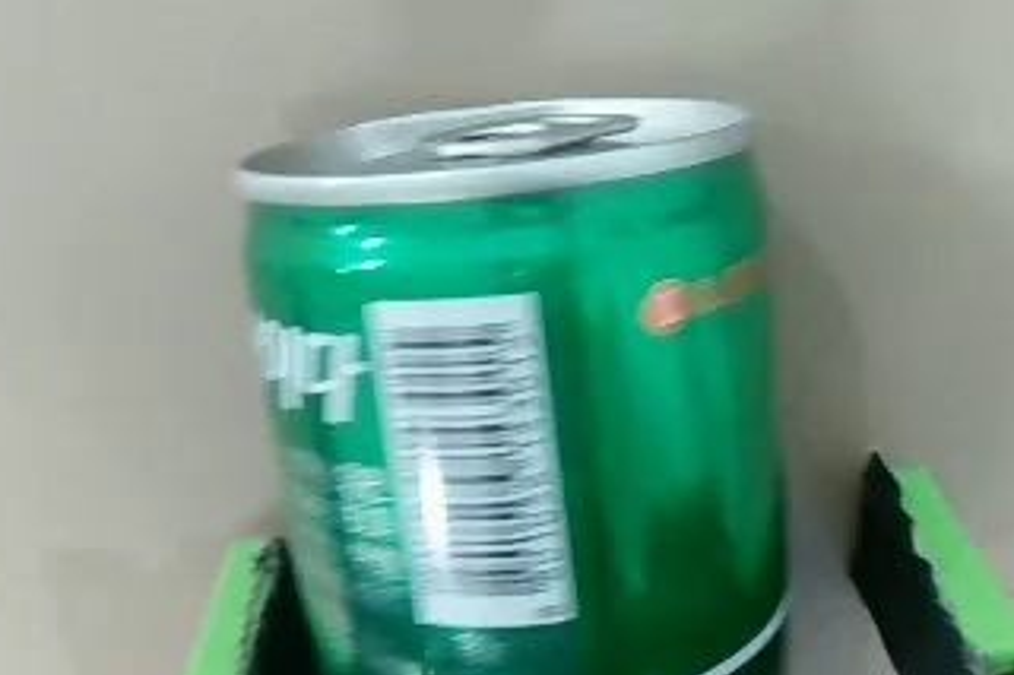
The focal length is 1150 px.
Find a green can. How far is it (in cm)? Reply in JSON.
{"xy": [518, 318], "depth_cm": 9.3}
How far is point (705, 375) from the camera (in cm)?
9.8
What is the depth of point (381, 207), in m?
0.094
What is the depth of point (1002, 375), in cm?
14.3
